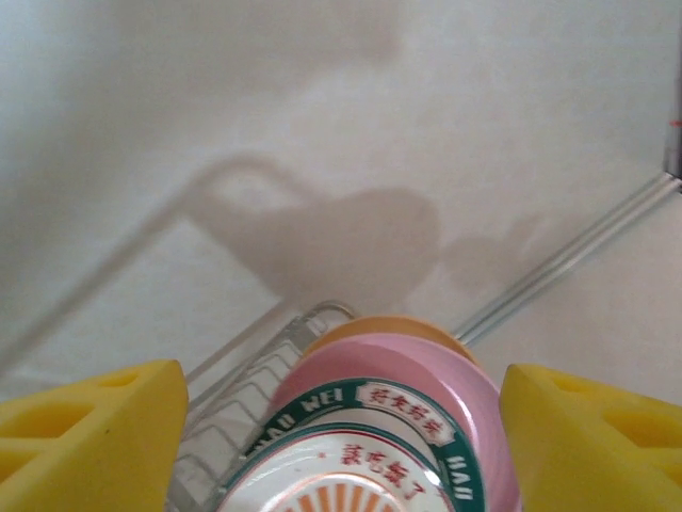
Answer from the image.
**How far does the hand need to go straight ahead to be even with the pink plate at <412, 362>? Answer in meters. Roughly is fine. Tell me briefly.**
0.17 m or so.

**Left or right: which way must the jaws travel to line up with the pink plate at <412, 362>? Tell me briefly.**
From what I can see, right.

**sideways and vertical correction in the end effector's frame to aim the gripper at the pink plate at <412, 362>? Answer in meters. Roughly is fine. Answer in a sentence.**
Go 0.05 m to the right and 0.16 m down.

